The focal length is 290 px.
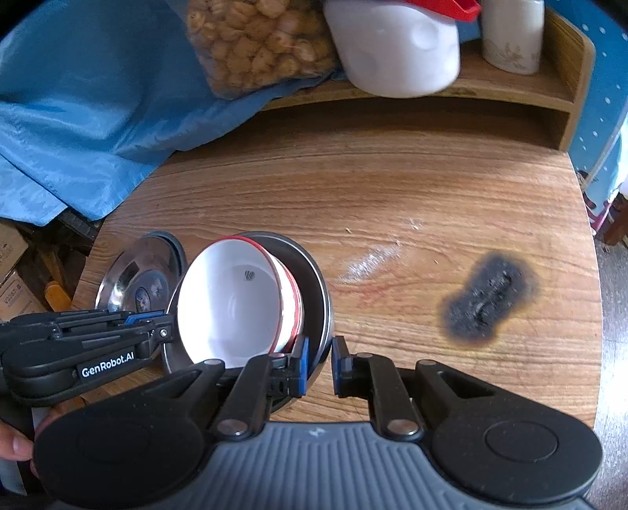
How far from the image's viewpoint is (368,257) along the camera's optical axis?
243 mm

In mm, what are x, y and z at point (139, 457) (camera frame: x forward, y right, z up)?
(39, -34, -36)

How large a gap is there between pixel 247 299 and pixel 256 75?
0.796ft

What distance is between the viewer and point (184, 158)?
1.356ft

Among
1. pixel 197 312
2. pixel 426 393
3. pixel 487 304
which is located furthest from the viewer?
pixel 487 304

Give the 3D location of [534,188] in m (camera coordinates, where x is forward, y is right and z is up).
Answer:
(0.213, 0.203, 0.078)

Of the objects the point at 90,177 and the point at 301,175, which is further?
the point at 90,177

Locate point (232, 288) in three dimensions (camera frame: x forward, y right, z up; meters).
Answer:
(0.177, -0.054, -0.011)

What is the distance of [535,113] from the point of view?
0.240 m

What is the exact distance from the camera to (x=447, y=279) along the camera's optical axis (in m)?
0.213

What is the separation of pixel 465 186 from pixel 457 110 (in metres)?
0.120

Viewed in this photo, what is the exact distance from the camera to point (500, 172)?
0.232m

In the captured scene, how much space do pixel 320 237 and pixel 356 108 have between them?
0.191 meters

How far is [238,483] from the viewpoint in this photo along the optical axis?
39 mm

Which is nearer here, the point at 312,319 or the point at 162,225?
the point at 312,319

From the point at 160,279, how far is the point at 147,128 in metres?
0.269

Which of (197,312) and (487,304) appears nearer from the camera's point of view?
(197,312)

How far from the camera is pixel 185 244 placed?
0.326 meters

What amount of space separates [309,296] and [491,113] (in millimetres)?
306

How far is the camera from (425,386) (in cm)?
7.5

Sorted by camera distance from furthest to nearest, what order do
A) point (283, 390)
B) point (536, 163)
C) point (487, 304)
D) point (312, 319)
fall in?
point (536, 163)
point (487, 304)
point (312, 319)
point (283, 390)

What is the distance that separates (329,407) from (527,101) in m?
0.320

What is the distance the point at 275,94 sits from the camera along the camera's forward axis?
275 millimetres
